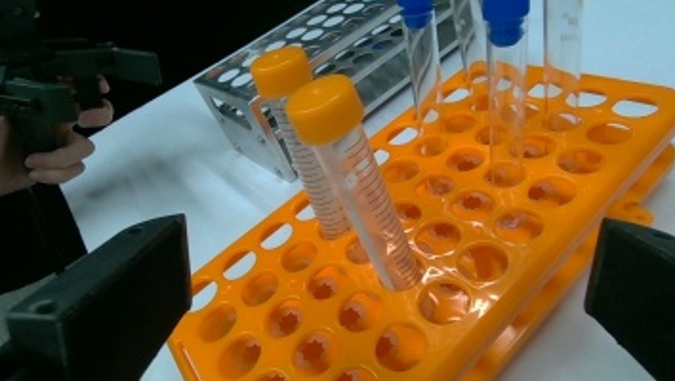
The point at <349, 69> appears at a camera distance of 13in.
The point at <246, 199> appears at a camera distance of 13in.
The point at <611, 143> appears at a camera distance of 7in.
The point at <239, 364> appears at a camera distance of 6in.
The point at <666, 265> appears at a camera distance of 3in.
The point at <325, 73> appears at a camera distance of 13in.
